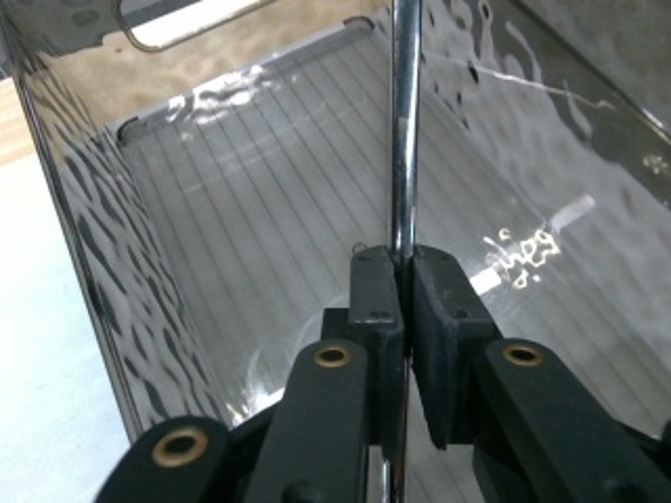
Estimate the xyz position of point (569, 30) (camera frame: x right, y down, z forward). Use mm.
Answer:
(99, -94, 186)

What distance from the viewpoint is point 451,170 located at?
20.3 centimetres

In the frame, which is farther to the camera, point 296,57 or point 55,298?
point 296,57

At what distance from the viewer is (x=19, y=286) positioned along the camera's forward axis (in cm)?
20.5

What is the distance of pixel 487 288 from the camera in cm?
17.8

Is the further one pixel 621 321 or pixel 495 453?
pixel 621 321

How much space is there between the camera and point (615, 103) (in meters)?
0.125

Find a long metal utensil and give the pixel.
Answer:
(401, 126)

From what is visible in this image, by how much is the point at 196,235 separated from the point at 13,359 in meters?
0.087

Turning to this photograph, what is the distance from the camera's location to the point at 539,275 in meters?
0.178

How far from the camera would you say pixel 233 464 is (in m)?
0.057

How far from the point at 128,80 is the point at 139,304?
5.26 inches

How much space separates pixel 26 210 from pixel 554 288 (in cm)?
24.1

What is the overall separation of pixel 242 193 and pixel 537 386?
0.566 ft

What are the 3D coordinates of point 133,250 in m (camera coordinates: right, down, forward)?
(-0.072, 0.000, 0.165)

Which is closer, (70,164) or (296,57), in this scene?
(70,164)

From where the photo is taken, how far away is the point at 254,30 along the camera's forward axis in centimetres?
23.3

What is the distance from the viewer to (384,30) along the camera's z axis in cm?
24.1
